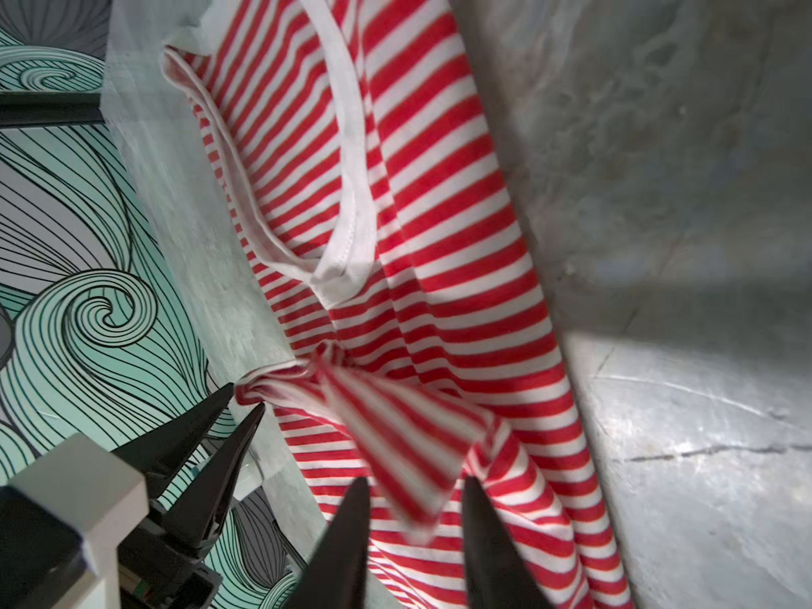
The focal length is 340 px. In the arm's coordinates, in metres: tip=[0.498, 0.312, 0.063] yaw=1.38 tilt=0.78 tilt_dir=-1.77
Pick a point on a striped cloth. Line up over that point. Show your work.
Striped cloth: at (429, 303)
Going straight down, the gripper lands at: (508, 395)
Offset right in the image ≈ -0.024 m
Offset up in the image ≈ 0.035 m
Image right, in the arm's axes = (cos(yaw), sin(yaw)) = (cos(1.38), sin(1.38)) = (0.190, 0.982)
Image up, in the arm's axes = (-sin(yaw), cos(yaw)) = (-0.982, 0.190)
Move = offset right · image right + offset up · image up = -0.024 · (0.190, 0.982) + 0.035 · (-0.982, 0.190) = (-0.039, -0.017) m
Target = tip + move = (0.498, 0.312) + (-0.039, -0.017) = (0.459, 0.295) m
Distance to move = √((-0.039)² + (-0.017)²) = 0.043 m
Already lined up (within 0.02 m)? 0.043 ≥ 0.02, so no
